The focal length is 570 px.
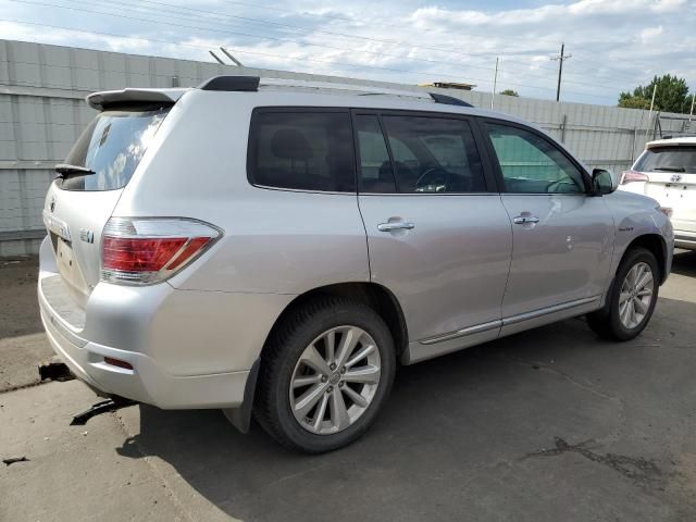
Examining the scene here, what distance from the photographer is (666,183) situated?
290 inches

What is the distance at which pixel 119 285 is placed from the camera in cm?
242

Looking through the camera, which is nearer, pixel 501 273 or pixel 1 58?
pixel 501 273

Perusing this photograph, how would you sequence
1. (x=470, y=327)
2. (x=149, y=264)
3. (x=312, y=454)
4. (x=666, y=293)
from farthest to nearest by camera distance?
(x=666, y=293) → (x=470, y=327) → (x=312, y=454) → (x=149, y=264)

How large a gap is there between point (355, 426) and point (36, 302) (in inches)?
152

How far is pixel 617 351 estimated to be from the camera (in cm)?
469

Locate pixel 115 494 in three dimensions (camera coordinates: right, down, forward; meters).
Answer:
(-1.11, 1.11, 2.72)

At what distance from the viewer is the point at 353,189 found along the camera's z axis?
301cm

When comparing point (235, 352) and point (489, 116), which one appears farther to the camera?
point (489, 116)

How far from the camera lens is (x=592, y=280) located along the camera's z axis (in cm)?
436

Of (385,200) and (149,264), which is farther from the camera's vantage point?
(385,200)

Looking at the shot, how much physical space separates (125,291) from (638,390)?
135 inches

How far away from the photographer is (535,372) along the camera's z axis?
13.9 feet

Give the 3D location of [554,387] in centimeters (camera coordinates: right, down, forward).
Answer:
(144, 88, 397)

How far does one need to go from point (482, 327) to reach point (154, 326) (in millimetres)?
2095

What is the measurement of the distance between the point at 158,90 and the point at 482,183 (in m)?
2.03

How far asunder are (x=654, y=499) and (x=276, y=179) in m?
2.37

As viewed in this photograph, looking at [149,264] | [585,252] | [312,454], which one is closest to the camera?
[149,264]

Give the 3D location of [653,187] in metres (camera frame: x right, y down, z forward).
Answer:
(4.04, -0.97, 7.53)

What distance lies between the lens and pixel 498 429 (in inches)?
133

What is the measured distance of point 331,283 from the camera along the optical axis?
2818 mm

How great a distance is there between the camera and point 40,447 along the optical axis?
10.3 ft

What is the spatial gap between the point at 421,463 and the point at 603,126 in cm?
1416
